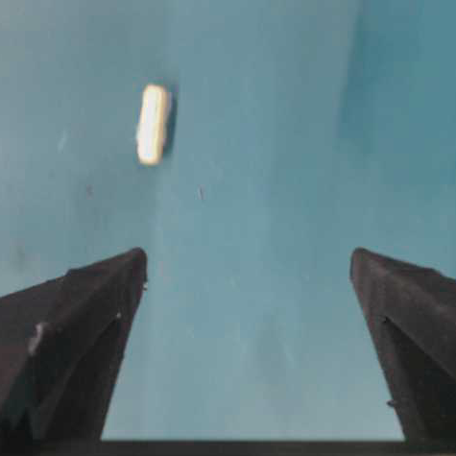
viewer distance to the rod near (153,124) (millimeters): 221
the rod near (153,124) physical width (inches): 0.4
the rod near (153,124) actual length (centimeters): 2.8
